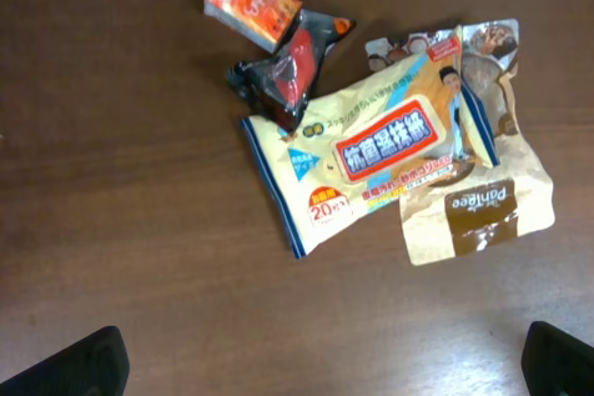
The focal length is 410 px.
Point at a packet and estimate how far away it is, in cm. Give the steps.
Location: (370, 148)
Edge pixels: (269, 189), (449, 112)
Apparent size = sqrt((449 - 269)**2 + (189 - 112)**2) = 196 px
True size ~ 17.0 cm
Depth = focal length * true size / apparent size = 410 * 17.0 / 196 = 35.6 cm
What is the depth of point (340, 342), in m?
0.385
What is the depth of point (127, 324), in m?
0.348
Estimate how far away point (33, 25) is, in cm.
35.0
